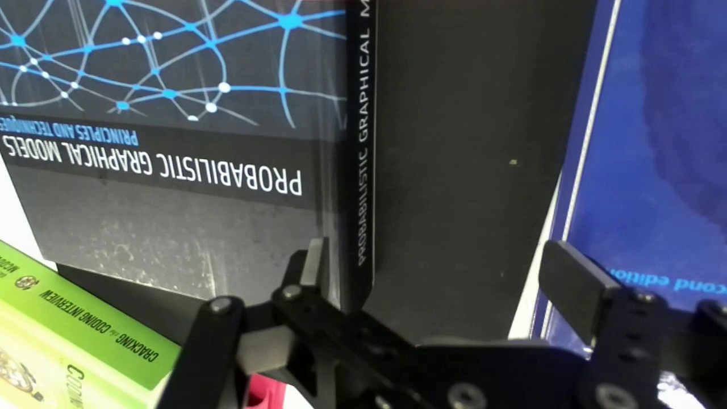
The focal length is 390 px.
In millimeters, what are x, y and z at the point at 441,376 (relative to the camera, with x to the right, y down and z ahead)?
(17, 35, 78)

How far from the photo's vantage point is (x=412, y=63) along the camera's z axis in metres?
0.17

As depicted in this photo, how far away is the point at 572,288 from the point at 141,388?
30.6cm

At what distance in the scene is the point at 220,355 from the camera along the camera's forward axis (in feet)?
0.28

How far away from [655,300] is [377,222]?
130mm

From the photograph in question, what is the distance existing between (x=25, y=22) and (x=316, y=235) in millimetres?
163

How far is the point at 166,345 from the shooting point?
32.1cm

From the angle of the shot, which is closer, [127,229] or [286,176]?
[286,176]

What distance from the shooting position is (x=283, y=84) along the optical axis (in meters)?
0.15

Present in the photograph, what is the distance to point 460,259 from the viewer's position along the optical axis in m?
0.21

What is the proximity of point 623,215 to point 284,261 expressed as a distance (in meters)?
0.15

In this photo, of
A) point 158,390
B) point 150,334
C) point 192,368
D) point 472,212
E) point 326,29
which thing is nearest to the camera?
point 192,368

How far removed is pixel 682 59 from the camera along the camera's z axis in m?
0.14

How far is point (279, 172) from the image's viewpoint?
0.531ft

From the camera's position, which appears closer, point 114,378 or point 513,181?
point 513,181

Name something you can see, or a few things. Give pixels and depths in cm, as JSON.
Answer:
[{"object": "blue book", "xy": [647, 165], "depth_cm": 16.2}]

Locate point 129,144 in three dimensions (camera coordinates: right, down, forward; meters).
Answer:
(-0.108, -0.028, 0.184)

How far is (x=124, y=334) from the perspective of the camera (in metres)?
0.32
